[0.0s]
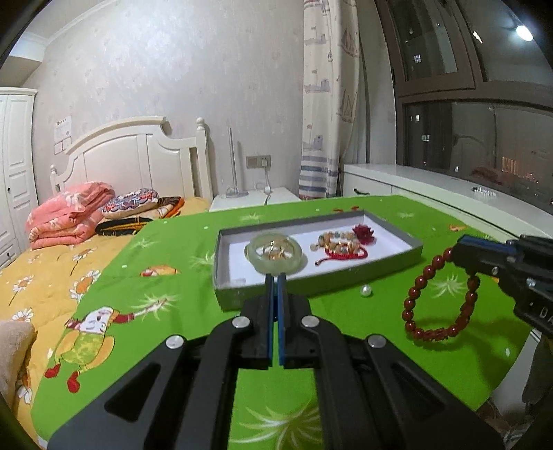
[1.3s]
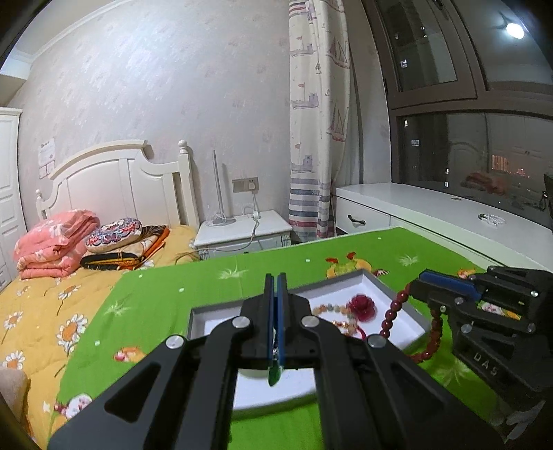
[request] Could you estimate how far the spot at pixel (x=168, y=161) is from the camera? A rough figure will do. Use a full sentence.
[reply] In camera coordinates, the spot at pixel (x=168, y=161) has a depth of 1.26 meters.
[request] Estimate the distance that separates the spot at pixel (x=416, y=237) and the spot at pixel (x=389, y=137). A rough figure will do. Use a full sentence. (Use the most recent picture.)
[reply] The spot at pixel (x=416, y=237) and the spot at pixel (x=389, y=137) are 0.79 meters apart.
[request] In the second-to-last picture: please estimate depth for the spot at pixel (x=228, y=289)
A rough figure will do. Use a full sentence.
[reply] From where the picture was taken, the spot at pixel (x=228, y=289) is about 0.21 meters away.
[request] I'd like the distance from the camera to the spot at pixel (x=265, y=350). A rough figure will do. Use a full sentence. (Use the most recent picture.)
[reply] In camera coordinates, the spot at pixel (x=265, y=350) has a depth of 0.07 meters.
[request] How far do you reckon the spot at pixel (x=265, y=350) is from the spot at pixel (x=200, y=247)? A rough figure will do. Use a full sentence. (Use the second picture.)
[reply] The distance separating the spot at pixel (x=265, y=350) and the spot at pixel (x=200, y=247) is roughly 1.07 meters.
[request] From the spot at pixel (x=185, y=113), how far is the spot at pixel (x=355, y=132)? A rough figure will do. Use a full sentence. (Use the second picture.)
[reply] The estimated distance from the spot at pixel (x=355, y=132) to the spot at pixel (x=185, y=113) is 1.08 meters.
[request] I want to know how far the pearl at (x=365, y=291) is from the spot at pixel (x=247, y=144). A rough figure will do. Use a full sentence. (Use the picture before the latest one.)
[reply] The direct distance between the pearl at (x=365, y=291) and the spot at pixel (x=247, y=144) works out to 1.40 meters.
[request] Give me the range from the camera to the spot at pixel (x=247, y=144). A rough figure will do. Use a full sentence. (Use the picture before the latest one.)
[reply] The spot at pixel (x=247, y=144) appears at a camera distance of 1.43 meters.
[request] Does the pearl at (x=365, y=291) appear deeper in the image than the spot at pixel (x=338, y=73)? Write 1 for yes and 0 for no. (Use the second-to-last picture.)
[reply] 0
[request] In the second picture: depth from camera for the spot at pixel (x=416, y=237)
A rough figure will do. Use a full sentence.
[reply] The spot at pixel (x=416, y=237) is at a depth of 0.50 meters.
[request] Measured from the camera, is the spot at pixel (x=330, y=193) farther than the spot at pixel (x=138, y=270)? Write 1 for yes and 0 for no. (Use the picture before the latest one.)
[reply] 1
